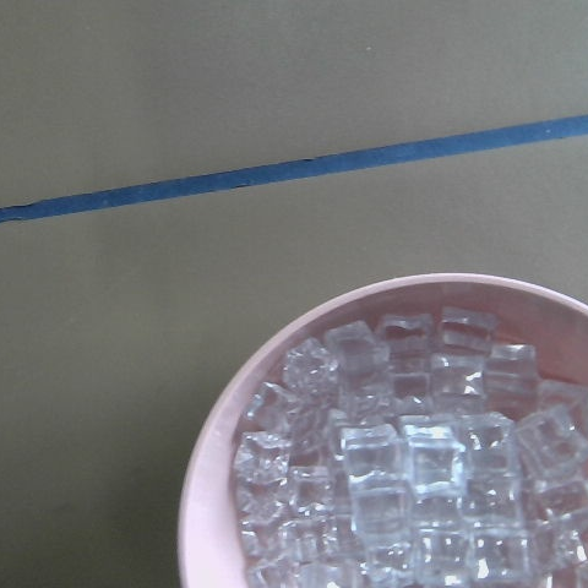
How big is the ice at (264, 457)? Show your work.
Physical span ≈ 2.5 cm
Endpoints: (236, 454), (288, 461)
Apparent span = √((288 - 236)² + (461 - 454)²) = 52 px
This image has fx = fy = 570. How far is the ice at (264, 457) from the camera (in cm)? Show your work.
Depth = focal length × physical span / apparent span = 570 × 2.5 / 52 = 27.4 cm
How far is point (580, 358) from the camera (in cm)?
23.8
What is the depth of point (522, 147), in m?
0.30
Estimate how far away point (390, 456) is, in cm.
25.5
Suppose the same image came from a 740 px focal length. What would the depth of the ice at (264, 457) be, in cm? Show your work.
Depth = focal length × physical span / apparent span = 740 × 2.5 / 52 = 35.6 cm
